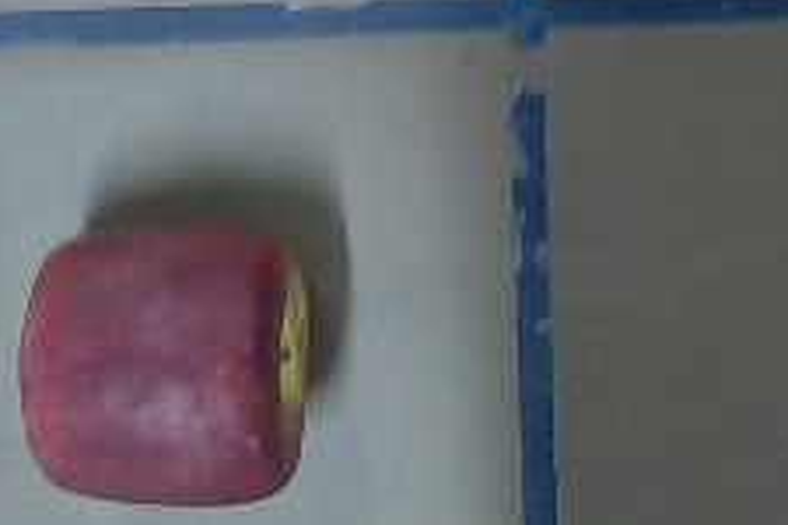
How wide should I open the fingers to get around the red apple at pixel column 159, row 362 (centimetres)? Number only.

7.0

